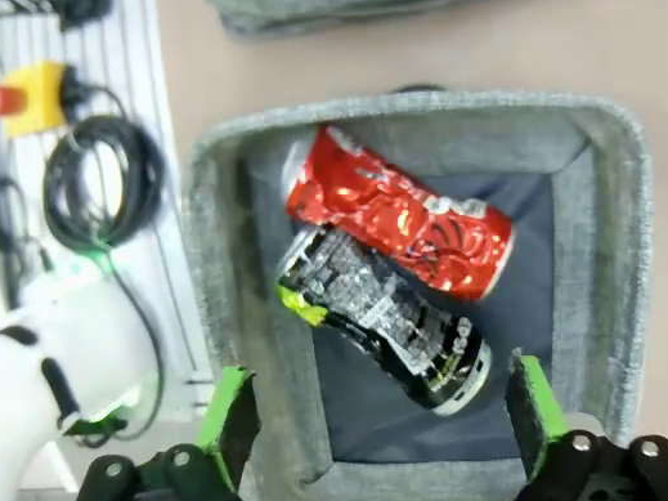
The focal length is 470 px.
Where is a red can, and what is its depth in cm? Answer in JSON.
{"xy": [400, 213], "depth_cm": 23.9}
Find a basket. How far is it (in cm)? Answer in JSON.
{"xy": [618, 205], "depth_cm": 21.5}
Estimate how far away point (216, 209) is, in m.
0.234
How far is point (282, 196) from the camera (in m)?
0.283
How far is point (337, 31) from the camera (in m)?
0.261
